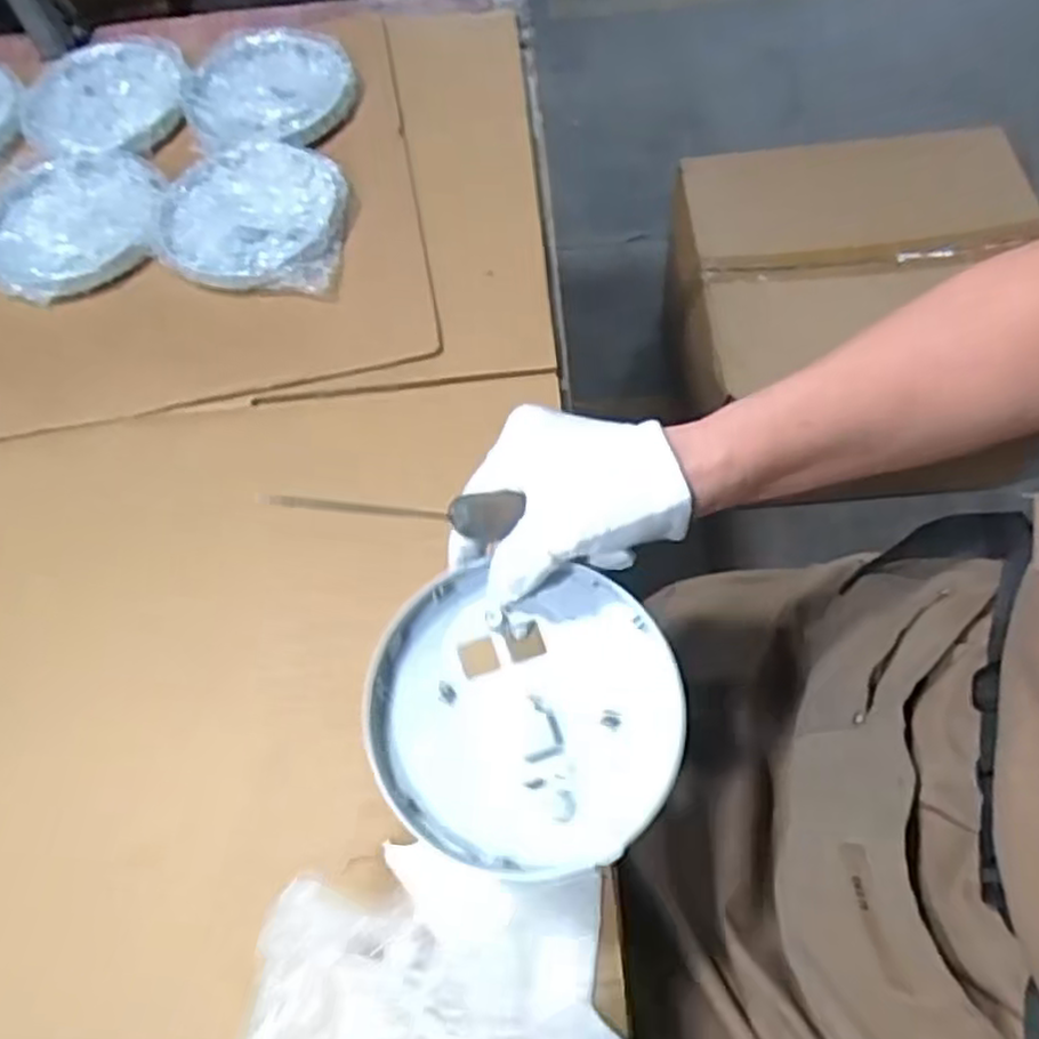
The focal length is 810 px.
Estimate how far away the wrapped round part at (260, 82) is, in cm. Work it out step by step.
Edges: (182, 90), (359, 90)
True size ≈ 15.3 cm
Apparent size = 359 - 182 = 177 px
Distance = focal length · true size / apparent size = 810 · 15.3 / 177 = 70.0 cm
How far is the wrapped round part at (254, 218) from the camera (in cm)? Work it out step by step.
Edges: (157, 220), (347, 220)
True size ≈ 14.8 cm
Apparent size = 347 - 157 = 190 px
Distance = focal length · true size / apparent size = 810 · 14.8 / 190 = 63.1 cm
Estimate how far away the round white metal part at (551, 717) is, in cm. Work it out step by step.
Edges: (363, 719), (686, 719)
True size ≈ 14.6 cm
Apparent size = 686 - 363 = 323 px
Distance = focal length · true size / apparent size = 810 · 14.6 / 323 = 36.6 cm
